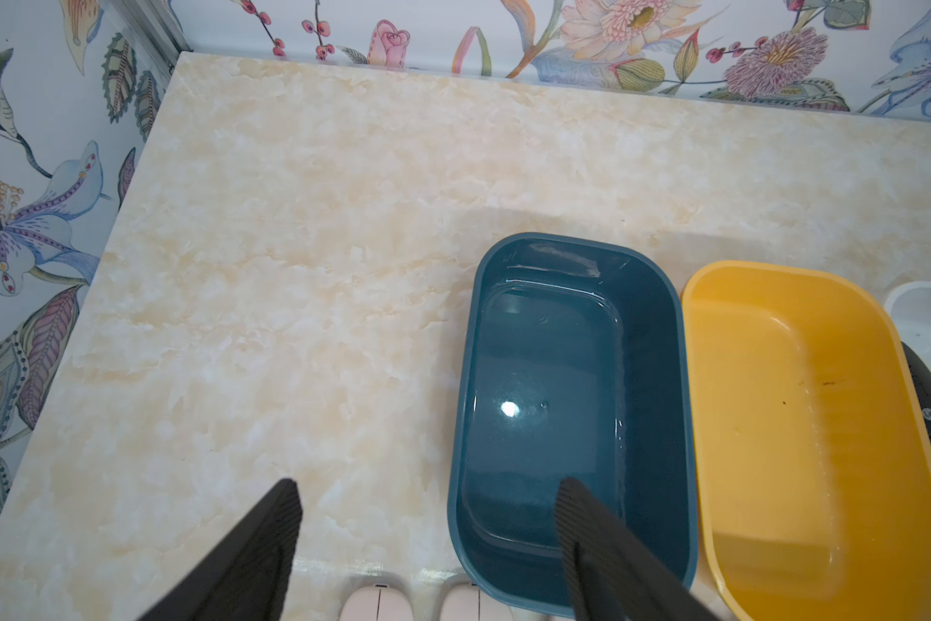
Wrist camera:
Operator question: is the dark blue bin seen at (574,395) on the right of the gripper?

yes

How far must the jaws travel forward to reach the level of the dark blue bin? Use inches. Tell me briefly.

7.1 inches or so.

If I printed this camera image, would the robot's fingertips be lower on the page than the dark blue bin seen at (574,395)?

Yes.

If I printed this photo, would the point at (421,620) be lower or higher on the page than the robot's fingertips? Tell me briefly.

The point at (421,620) is lower in the photo.

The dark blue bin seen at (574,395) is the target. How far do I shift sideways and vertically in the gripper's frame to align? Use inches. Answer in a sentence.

Go 5.1 inches to the right and 4.8 inches down.

